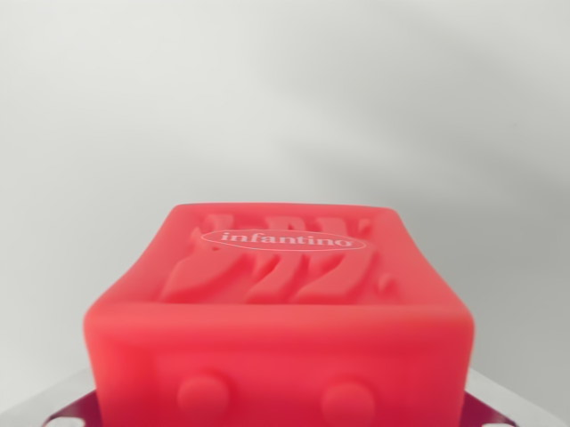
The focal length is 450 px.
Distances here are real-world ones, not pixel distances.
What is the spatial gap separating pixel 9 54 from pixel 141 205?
0.09m

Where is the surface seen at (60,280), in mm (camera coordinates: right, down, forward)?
(-125, 36, 245)

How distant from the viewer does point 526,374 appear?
0.26 m

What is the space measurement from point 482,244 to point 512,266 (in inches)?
0.84

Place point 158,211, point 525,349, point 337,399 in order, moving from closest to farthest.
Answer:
1. point 337,399
2. point 158,211
3. point 525,349

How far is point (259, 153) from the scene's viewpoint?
22.6 centimetres

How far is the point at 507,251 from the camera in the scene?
24.0cm

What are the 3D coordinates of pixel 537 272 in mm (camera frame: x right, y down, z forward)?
(131, 31, 243)

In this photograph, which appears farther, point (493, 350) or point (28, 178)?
point (493, 350)

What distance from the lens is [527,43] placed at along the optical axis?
8.30 inches

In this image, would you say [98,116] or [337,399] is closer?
[337,399]

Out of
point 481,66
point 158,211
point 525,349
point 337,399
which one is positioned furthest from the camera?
point 525,349

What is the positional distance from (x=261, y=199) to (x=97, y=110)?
9.0 cm

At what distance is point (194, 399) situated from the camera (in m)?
0.07

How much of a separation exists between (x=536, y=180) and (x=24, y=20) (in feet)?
0.85

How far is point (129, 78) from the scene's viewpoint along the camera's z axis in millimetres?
216

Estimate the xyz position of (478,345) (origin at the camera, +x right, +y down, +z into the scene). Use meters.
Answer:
(0.105, 0.073, 0.255)

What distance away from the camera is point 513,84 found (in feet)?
0.71

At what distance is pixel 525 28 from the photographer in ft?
0.69

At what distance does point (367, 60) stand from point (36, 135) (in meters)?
0.17

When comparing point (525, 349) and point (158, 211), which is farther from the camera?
point (525, 349)

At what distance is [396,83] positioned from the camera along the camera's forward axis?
0.22 meters

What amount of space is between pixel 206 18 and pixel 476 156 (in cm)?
14.6
